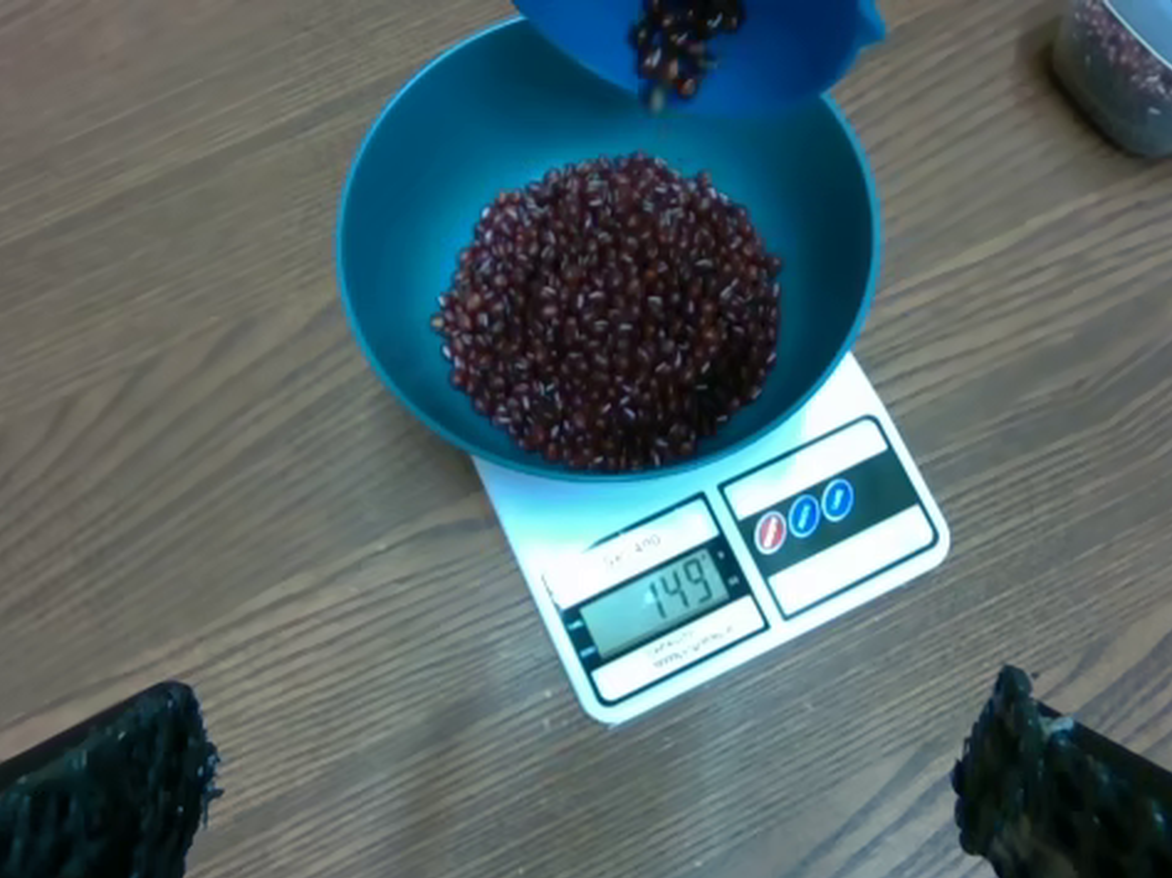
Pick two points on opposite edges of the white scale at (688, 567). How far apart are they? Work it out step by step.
True span ≈ 15.2 cm
Opposite edges: (536, 598), (899, 436)
Apparent span = √((899 − 536)² + (598 − 436)²) = 398 px
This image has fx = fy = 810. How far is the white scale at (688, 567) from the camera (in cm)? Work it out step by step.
Depth = focal length × true span / apparent span = 810 × 15.2 / 398 = 30.9 cm
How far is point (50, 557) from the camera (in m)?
0.325
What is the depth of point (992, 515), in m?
0.319
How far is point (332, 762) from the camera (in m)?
0.299
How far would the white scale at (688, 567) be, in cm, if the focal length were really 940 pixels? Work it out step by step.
Depth = focal length × true span / apparent span = 940 × 15.2 / 398 = 35.9 cm
